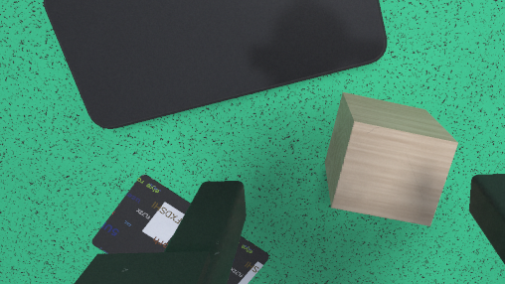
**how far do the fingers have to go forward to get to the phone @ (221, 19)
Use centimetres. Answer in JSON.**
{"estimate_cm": 9.1}

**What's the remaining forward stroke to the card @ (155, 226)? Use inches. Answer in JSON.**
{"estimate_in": 3.8}

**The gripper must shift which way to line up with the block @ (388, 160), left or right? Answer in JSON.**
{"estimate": "right"}

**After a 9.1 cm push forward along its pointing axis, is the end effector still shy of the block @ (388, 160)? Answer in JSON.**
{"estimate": false}

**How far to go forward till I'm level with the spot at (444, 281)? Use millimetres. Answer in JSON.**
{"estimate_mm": 104}

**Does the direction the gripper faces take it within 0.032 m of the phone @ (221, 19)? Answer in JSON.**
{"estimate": false}

